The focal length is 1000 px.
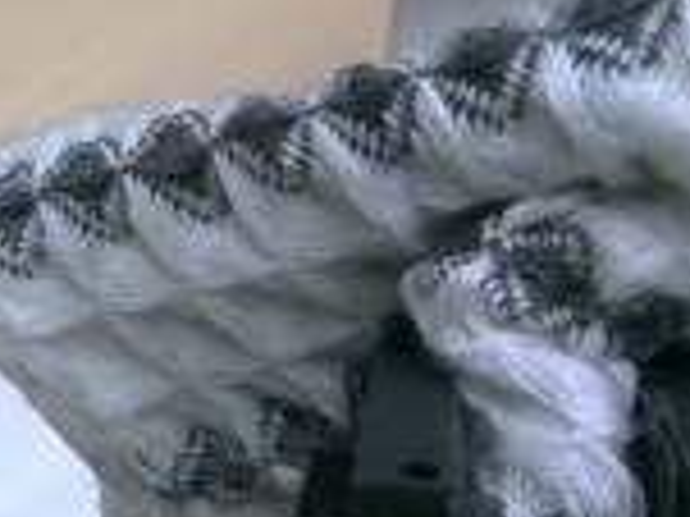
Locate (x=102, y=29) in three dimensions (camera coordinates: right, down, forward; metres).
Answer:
(-0.087, -0.083, 0.385)

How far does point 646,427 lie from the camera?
8.2 centimetres

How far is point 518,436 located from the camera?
0.270 feet

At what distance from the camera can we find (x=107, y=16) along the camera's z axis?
1.285ft

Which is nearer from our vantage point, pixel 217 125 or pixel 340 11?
pixel 217 125

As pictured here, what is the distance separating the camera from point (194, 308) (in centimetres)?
9.9

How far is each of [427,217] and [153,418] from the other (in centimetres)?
3.7

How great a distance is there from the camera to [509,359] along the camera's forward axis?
8.4 centimetres

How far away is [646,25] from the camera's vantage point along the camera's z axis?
8.3cm

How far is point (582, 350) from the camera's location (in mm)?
86

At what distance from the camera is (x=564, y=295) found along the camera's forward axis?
8.6 centimetres

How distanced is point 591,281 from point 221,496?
0.157 ft

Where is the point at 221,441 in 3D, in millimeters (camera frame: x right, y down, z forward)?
(-13, 20, 107)

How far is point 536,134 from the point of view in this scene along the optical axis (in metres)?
0.085

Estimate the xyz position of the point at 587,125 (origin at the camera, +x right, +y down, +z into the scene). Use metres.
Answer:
(0.020, -0.011, 0.082)

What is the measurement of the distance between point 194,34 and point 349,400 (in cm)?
30.9

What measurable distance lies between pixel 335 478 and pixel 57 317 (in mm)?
32

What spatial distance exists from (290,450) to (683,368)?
0.042 metres
